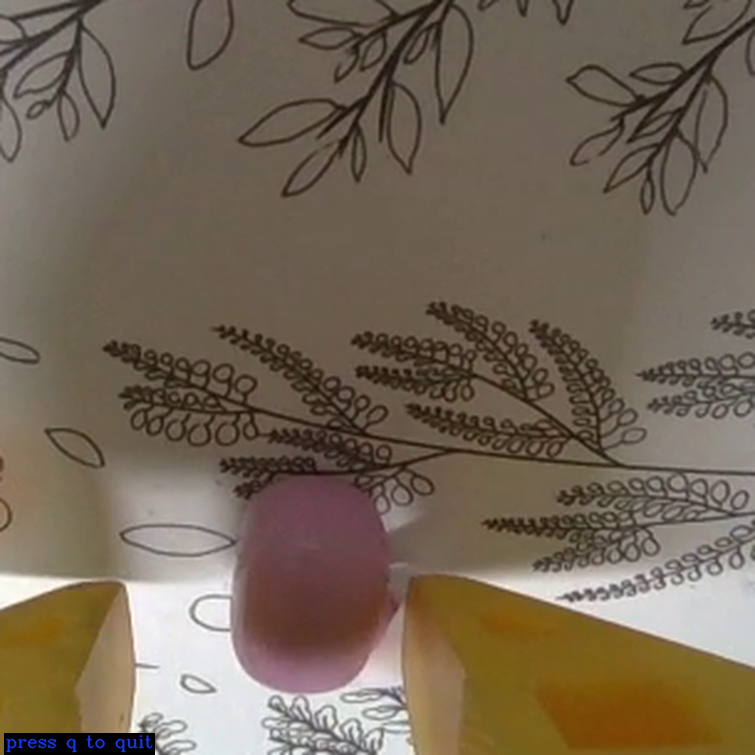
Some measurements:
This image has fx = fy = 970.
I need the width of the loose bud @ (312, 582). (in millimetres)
15
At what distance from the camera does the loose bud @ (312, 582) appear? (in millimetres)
90
